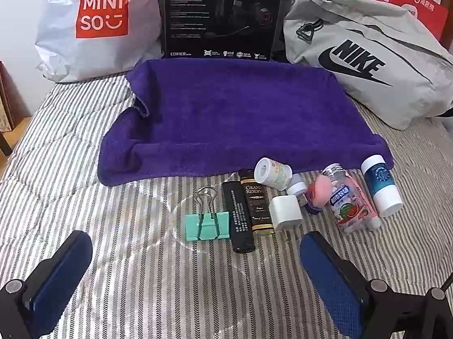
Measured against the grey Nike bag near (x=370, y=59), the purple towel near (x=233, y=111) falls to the left in the image.
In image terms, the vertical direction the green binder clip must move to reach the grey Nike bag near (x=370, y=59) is up.
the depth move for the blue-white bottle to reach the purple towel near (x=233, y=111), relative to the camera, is farther
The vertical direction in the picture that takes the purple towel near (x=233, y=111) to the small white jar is down.
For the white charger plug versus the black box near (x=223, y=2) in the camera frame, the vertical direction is down.
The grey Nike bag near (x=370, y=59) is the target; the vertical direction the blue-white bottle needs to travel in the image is up.
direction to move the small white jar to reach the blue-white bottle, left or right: right
